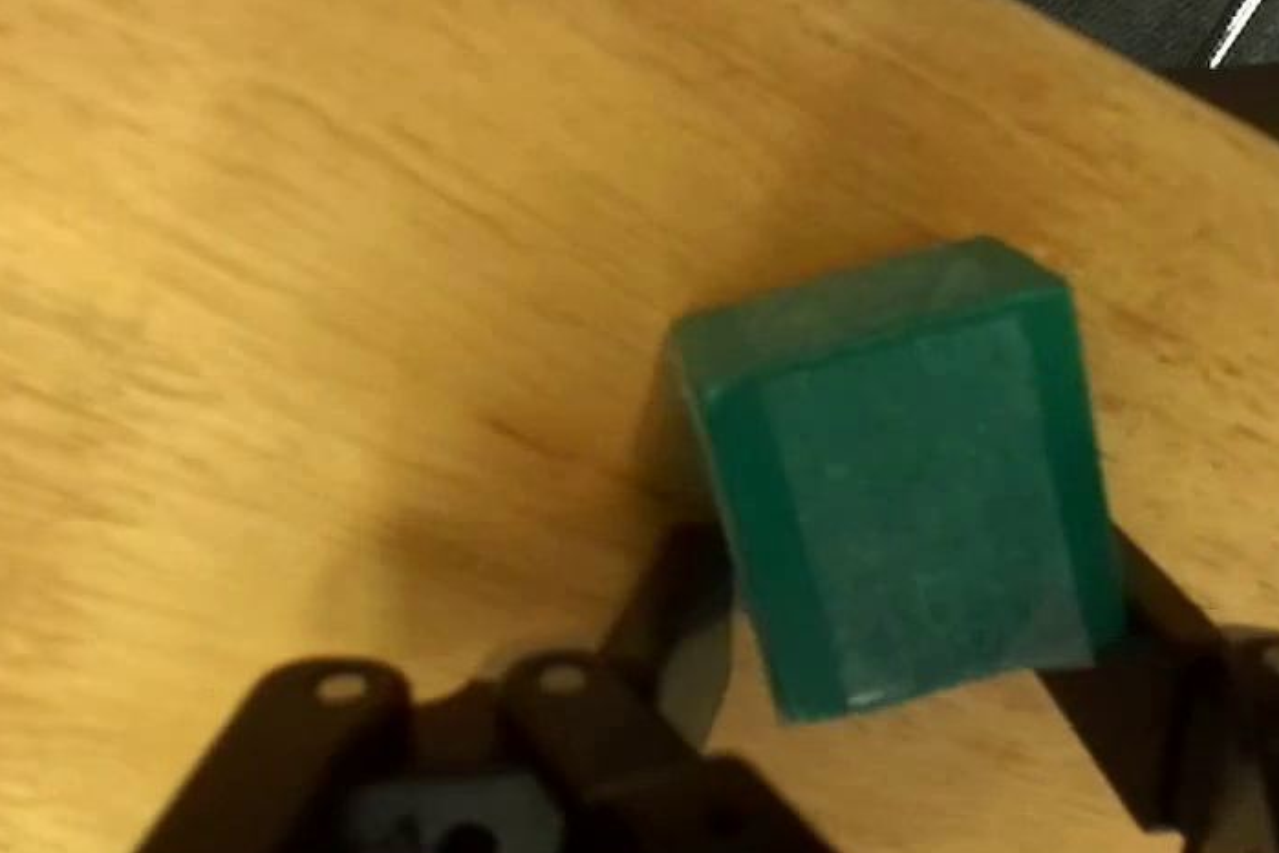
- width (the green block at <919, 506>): 0.039 m
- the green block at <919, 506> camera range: 0.137 m
